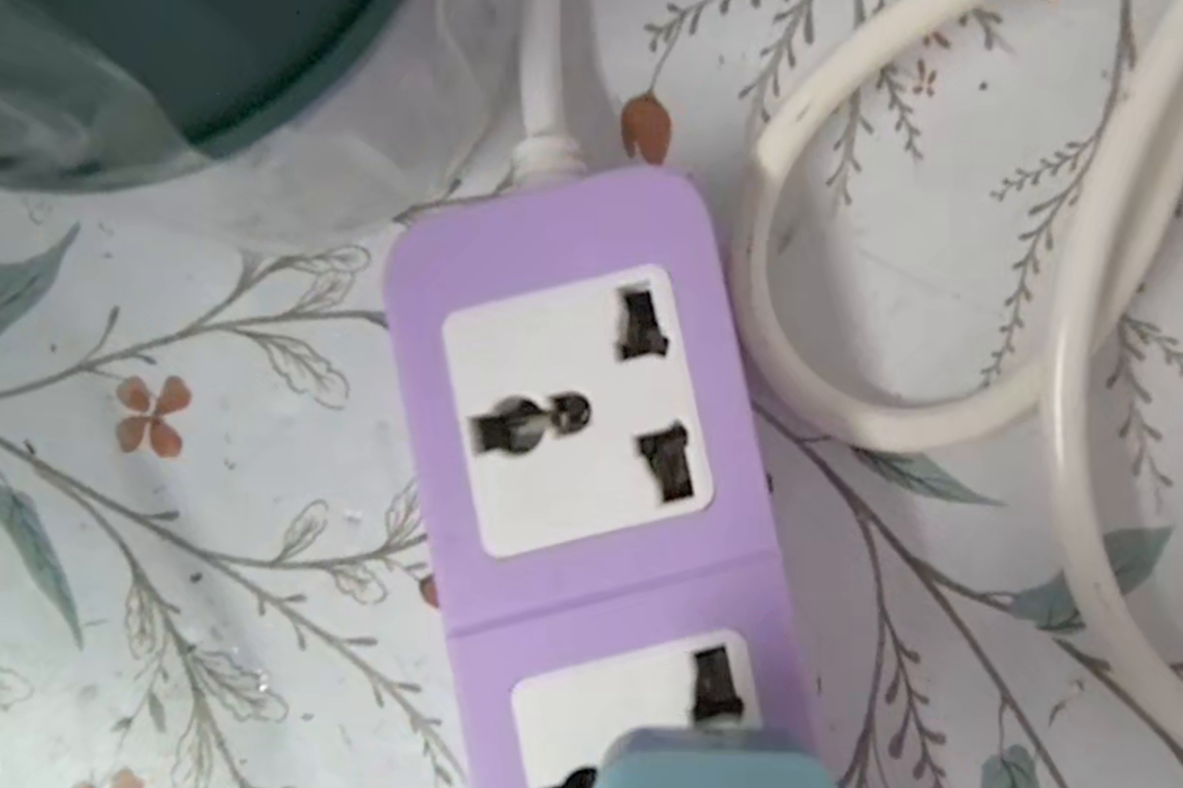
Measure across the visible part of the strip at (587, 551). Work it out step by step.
True size: about 4.9 cm
Edge pixels: (434, 583), (774, 514)
Size in the image = sqrt((774 - 434)^2 + (583 - 514)^2) = 347 px
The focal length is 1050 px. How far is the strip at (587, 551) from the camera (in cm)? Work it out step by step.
Depth = focal length * true size / size in the image = 1050 * 4.9 / 347 = 14.8 cm
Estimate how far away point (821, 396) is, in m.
0.175
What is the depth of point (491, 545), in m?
0.149
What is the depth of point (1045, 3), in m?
0.185
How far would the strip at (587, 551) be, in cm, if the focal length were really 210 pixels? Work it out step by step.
Depth = focal length * true size / size in the image = 210 * 4.9 / 347 = 3.0 cm
